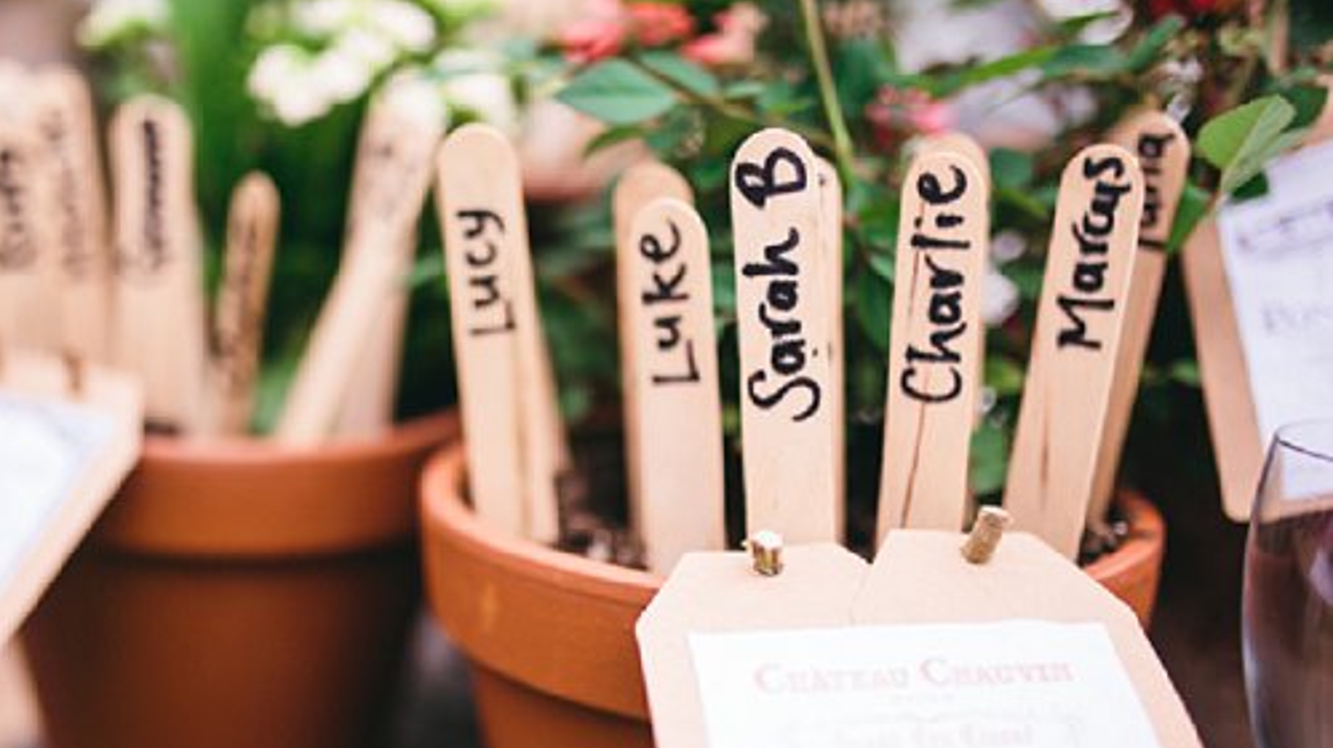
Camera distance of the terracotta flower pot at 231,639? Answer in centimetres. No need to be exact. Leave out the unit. 60
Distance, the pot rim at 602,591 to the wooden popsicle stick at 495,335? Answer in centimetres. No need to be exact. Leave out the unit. 7
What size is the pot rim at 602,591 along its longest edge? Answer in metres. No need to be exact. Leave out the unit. 0.14
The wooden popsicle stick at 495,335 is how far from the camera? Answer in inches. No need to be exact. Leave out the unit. 20
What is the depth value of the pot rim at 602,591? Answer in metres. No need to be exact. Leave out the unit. 0.48
